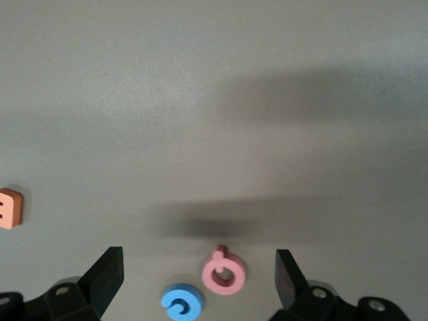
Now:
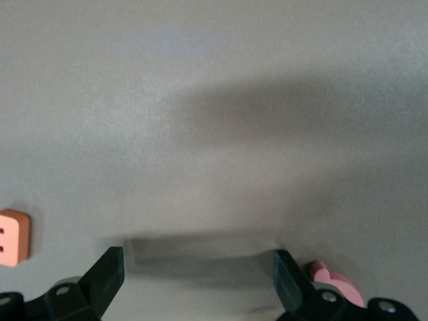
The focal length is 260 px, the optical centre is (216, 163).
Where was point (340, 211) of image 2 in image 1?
[237, 212]
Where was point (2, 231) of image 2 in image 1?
[1, 204]
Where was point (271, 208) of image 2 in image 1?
[190, 205]
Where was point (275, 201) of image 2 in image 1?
[193, 200]
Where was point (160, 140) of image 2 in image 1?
[115, 150]
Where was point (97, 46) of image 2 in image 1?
[72, 79]
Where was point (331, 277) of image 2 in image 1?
[227, 256]
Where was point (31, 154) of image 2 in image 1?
[24, 151]
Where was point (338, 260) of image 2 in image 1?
[235, 245]
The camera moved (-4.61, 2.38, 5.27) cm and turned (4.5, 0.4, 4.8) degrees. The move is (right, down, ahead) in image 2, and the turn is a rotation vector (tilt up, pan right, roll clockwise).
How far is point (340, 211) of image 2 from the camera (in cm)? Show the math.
Match in image 1: (237, 212)
Lens distortion: small
With the camera's turn undone = (237, 212) rotated by (-4.5, -0.4, -4.8) degrees = (240, 232)
Parallax in x = 240 - 340 = -100 px
Pixels from centre = 240 - 216 = 24 px
Depth = (focal length * move right - pixels from centre * move ahead) / parallax = (260 * (-4.61) - 24 * 5.27) / (-100) = (-1198.6 - 126.48) / (-100) = -1325.08 / (-100) = 13.3 cm
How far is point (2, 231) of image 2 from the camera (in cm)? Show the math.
Match in image 1: (1, 204)
Lens distortion: small
With the camera's turn undone = (1, 204) rotated by (-4.5, -0.4, -4.8) degrees = (-1, 244)
Parallax in y = 244 - 231 = 13 px
Pixels from centre = 244 - 163 = 81 px
Depth = (focal length * move down - pixels from centre * move ahead) / parallax = (260 * 2.38 - 81 * 5.27) / 13 = (618.8 - 426.87) / 13 = 191.93 / 13 = 14.8 cm
